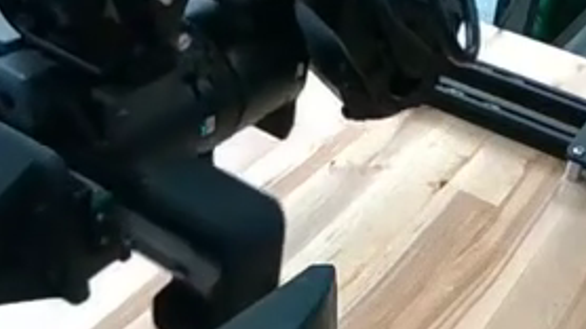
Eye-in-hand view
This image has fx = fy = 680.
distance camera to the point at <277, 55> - 29 cm
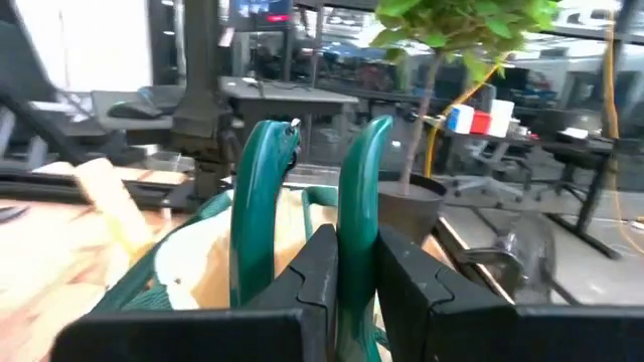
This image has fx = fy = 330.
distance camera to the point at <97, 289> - 33 cm
